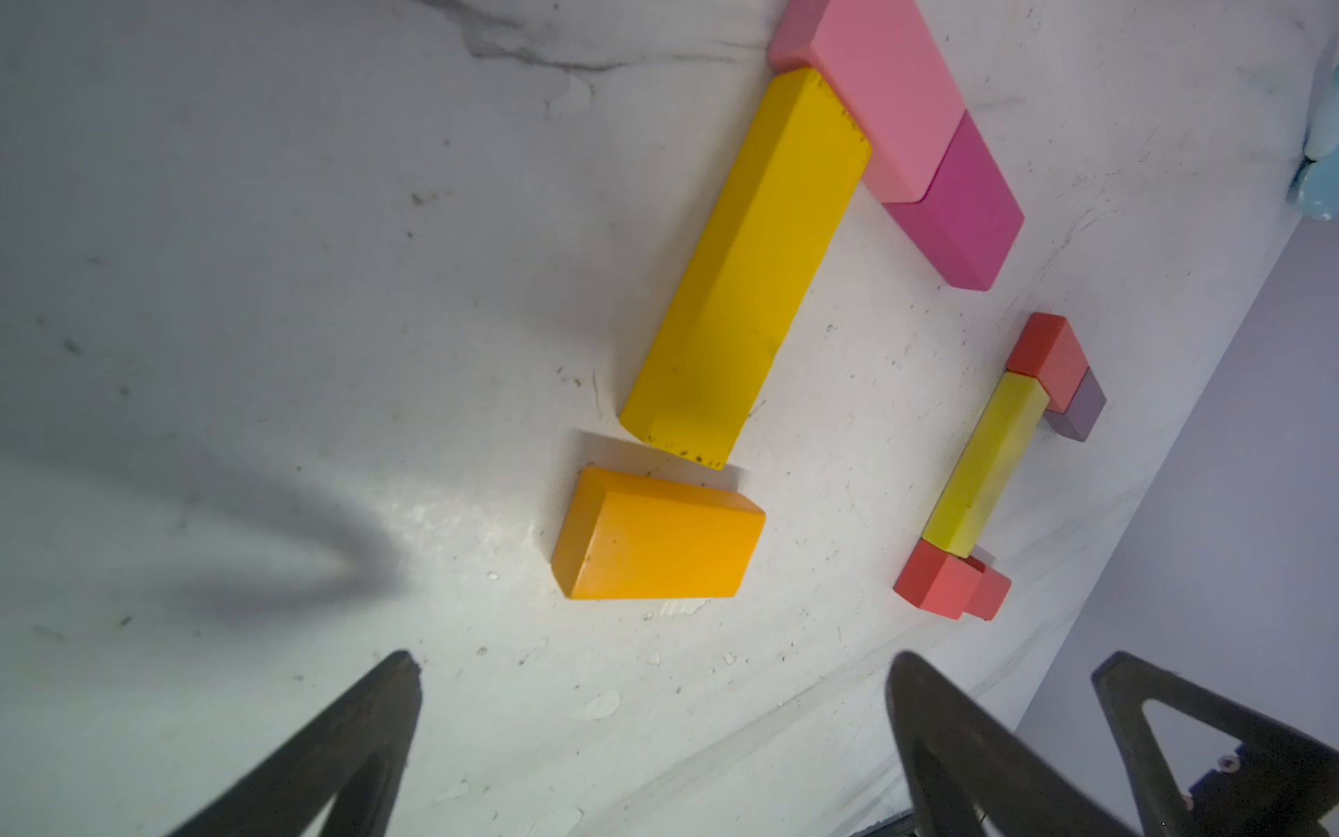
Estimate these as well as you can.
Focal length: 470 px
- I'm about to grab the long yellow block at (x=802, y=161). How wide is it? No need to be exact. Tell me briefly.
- 31 mm or so.
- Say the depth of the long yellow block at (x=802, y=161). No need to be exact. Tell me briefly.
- Around 112 mm.
